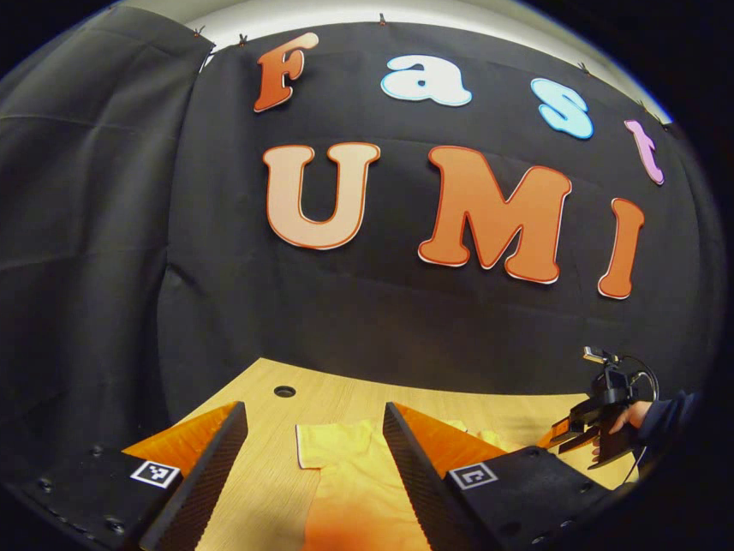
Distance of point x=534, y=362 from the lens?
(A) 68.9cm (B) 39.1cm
(A) 68.9cm
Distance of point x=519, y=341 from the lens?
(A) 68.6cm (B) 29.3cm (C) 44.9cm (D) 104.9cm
(A) 68.6cm
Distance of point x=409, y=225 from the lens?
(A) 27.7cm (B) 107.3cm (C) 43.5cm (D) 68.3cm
(D) 68.3cm
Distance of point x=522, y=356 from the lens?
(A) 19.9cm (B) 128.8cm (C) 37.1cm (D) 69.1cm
(D) 69.1cm
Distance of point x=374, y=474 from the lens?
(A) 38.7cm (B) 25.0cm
(A) 38.7cm
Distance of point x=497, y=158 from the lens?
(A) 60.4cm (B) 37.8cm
(A) 60.4cm
